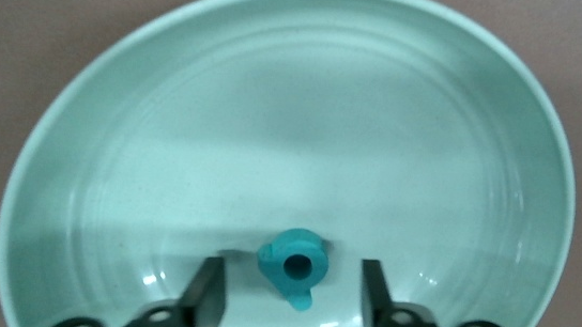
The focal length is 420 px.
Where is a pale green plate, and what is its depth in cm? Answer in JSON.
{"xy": [299, 77], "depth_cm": 14.1}
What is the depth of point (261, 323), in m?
0.175
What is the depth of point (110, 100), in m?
0.122
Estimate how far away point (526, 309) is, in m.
0.172
